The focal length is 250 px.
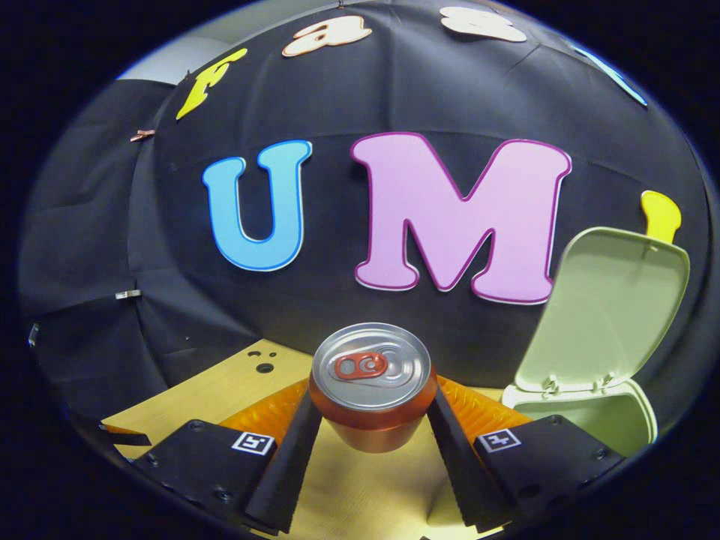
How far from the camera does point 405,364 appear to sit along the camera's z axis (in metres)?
0.104

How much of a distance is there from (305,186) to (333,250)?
147mm

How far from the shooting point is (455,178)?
1.039 ft

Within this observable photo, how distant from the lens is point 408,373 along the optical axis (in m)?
0.101

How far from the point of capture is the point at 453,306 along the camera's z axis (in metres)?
0.407

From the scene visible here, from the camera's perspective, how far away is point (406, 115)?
303 millimetres

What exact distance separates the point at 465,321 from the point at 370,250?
23.0 centimetres

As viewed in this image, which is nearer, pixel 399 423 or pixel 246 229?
pixel 399 423

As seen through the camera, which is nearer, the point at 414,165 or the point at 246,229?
the point at 414,165

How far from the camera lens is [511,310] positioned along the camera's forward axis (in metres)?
0.362

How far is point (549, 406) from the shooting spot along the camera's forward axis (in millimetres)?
167

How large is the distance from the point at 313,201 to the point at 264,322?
46.0cm

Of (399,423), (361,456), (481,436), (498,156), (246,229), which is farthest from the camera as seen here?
(246,229)

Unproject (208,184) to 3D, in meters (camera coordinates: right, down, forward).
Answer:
(-0.355, -0.230, 0.448)

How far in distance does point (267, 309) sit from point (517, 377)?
0.597 m

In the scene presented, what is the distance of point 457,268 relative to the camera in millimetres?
372

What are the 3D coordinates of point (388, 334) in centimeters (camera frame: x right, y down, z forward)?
(1.4, 3.7, 11.7)

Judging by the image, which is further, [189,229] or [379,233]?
[189,229]

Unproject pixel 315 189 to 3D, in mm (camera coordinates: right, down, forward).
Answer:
(-81, -164, 406)

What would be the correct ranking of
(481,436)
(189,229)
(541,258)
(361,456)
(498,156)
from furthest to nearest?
(189,229) → (361,456) → (541,258) → (498,156) → (481,436)

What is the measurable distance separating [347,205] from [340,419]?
36.9cm

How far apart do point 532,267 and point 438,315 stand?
20.1cm

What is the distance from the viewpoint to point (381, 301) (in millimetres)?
462
